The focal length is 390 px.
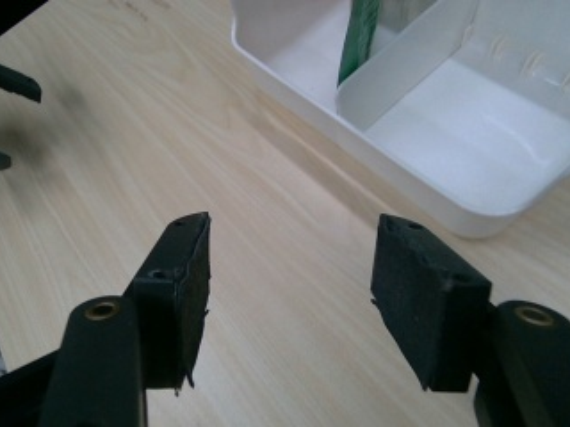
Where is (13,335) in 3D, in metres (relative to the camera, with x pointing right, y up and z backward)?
(-0.198, -0.089, -0.266)

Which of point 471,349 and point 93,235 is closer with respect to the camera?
point 471,349

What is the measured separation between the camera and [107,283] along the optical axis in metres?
0.269

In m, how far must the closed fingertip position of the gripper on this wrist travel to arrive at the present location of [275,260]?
0.142

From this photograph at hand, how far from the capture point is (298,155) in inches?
11.16

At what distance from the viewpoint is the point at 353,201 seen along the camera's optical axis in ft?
0.851

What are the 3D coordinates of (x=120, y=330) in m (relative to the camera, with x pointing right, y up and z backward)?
(-0.027, -0.019, -0.061)

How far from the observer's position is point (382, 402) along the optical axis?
20.7 cm

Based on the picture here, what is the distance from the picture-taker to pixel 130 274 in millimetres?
268

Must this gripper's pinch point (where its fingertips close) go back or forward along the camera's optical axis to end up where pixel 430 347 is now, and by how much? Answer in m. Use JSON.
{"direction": "back", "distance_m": 0.037}

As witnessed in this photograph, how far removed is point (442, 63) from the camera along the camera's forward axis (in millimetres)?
290

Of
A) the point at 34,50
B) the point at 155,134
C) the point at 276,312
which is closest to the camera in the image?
the point at 276,312

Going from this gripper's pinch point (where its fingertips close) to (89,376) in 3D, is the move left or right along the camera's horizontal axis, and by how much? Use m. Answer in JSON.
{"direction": "left", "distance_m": 0.027}

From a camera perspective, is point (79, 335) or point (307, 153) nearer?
point (79, 335)

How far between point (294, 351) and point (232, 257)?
0.073m

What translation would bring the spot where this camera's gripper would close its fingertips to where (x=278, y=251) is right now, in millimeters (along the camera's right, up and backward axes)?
(-4, -19, -142)

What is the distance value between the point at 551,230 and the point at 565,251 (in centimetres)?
1.3

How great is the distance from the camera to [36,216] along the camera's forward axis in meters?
0.311

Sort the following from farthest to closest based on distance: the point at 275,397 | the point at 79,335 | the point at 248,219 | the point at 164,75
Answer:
the point at 164,75, the point at 248,219, the point at 275,397, the point at 79,335

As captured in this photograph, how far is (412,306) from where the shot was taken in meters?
0.082

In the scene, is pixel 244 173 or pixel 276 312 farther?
pixel 244 173

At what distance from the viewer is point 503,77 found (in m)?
0.274

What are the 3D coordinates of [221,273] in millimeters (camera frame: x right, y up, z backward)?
(-42, -40, -256)

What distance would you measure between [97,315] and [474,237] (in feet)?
0.725

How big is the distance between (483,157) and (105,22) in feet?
1.305

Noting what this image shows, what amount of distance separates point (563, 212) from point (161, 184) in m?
0.264

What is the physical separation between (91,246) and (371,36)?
0.793ft
